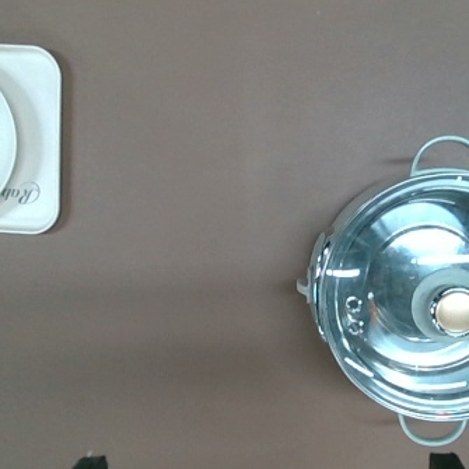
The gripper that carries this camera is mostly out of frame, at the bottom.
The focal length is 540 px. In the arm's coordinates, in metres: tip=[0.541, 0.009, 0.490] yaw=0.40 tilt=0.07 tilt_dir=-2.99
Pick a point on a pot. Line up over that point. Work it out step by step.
Pot: pixel (437, 284)
Going straight down, the gripper lands at: (315, 288)
Error right in the picture ≈ 0.111 m
Error up in the picture ≈ 0.010 m
Picture right, in the arm's axes = (cos(yaw), sin(yaw)) = (cos(0.40), sin(0.40)) = (0.921, 0.389)
Picture up, in the arm's axes = (-sin(yaw), cos(yaw)) = (-0.389, 0.921)
Move = error right * picture right + error up * picture up = 0.111 * (0.921, 0.389) + 0.010 * (-0.389, 0.921) = (0.098, 0.052) m
Target = tip + move = (0.541, 0.009) + (0.098, 0.052) = (0.639, 0.061) m
Length of the move = sqrt(0.098^2 + 0.052^2) = 0.111 m
Already lined up (within 0.02 m)? 0.111 >= 0.02, so no
